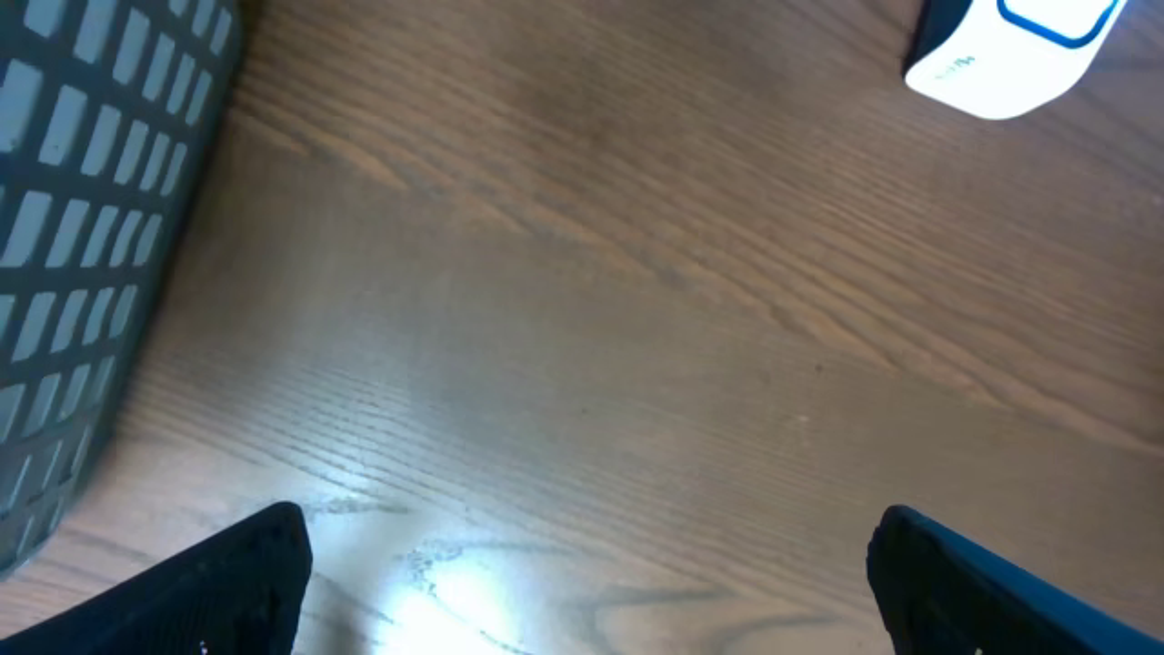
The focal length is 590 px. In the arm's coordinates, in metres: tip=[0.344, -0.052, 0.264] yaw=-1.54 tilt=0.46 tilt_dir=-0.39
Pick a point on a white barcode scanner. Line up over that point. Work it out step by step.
White barcode scanner: pixel (1004, 51)
Going straight down, the gripper lands at: (495, 365)
Error right in the picture ≈ 0.298 m
Error up in the picture ≈ 0.193 m
Picture right, in the arm's axes = (cos(yaw), sin(yaw)) = (cos(-1.54), sin(-1.54)) = (0.031, -1.000)
Picture up, in the arm's axes = (-sin(yaw), cos(yaw)) = (1.000, 0.031)
Move = error right × picture right + error up × picture up = 0.298 × (0.031, -1.000) + 0.193 × (1.000, 0.031) = (0.202, -0.292) m
New position = tip + move = (0.344, -0.052) + (0.202, -0.292) = (0.546, -0.344) m
Distance to move = √(0.202² + (-0.292)²) = 0.355 m
Lined up before the move (within 0.02 m)? 0.355 ≥ 0.02, so no
